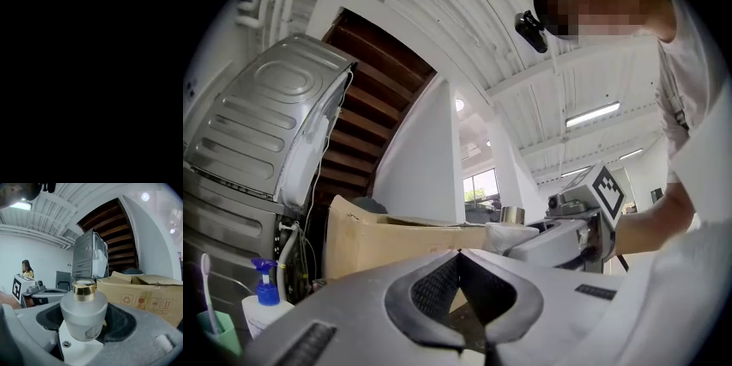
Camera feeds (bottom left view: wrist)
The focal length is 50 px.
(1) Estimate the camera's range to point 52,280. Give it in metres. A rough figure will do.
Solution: About 1.85m
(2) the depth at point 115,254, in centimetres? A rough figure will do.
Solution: About 189cm
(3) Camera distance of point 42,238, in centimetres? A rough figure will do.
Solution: About 138cm
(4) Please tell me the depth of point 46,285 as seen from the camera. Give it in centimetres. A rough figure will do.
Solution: About 164cm
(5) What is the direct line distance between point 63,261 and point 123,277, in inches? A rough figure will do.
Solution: About 96in
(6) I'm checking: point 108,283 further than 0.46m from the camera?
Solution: No
